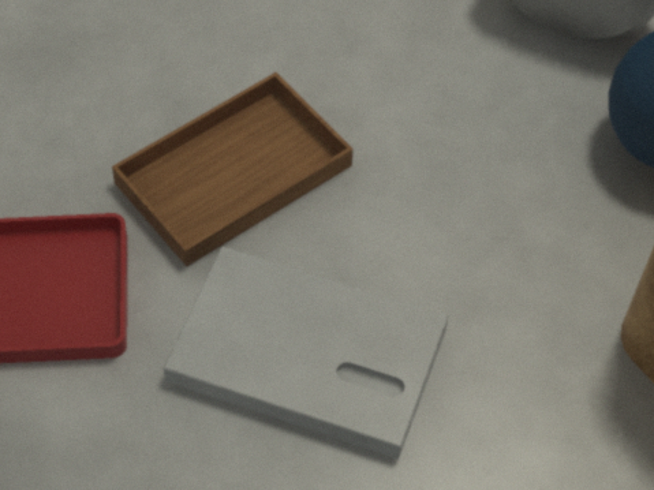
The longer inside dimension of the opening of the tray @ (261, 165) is 9.1 cm.
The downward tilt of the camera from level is 55°.
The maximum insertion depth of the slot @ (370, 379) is 0.4 cm.
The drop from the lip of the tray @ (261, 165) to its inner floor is 1.1 cm.
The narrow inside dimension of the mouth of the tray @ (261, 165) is 5.5 cm.
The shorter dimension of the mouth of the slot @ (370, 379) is 0.9 cm.
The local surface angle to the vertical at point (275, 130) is 90°.
